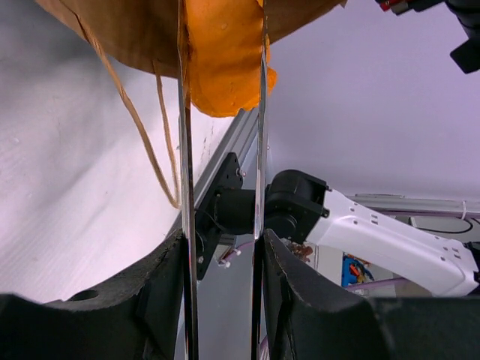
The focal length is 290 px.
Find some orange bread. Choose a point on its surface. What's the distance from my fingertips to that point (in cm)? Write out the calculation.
Where the fingertips would meet: at (228, 230), depth: about 14.8 cm
Orange bread: at (225, 60), depth: about 18.8 cm
Forward = object depth - fingertip depth = 18.8 - 14.8 = 4.0 cm
Right of the fingertips: about -0.4 cm
Down from the fingertips: about -10.3 cm
Distance = sqrt(forward^2 + right^2 + down^2) = sqrt(4.0^2 + (-0.4)^2 + (-10.3)^2) = 11.1 cm
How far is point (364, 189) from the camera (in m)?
0.710
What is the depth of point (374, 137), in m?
0.614
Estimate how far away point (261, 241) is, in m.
0.130
